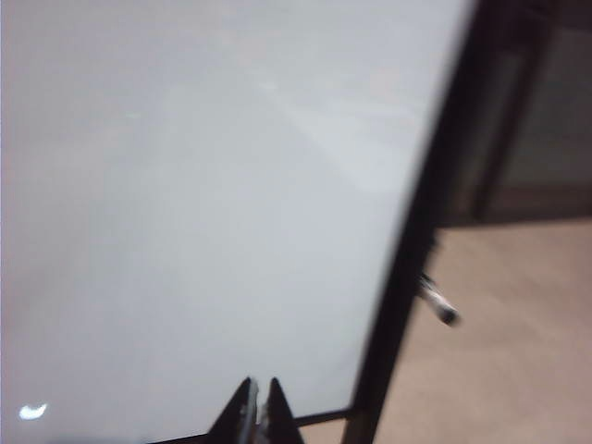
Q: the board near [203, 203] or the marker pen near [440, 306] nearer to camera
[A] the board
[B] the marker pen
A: A
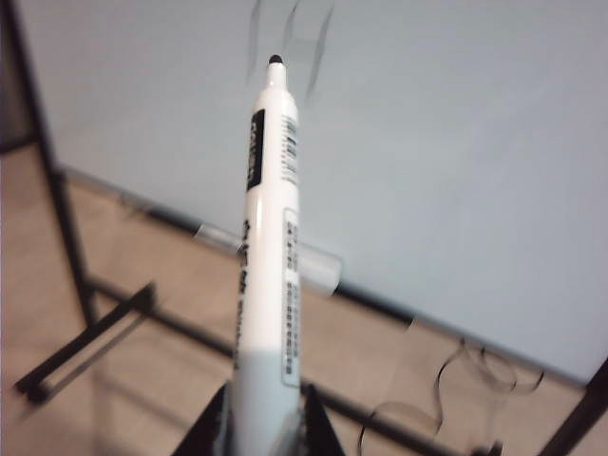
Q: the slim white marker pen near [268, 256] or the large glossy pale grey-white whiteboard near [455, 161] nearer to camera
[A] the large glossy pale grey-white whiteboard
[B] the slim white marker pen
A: B
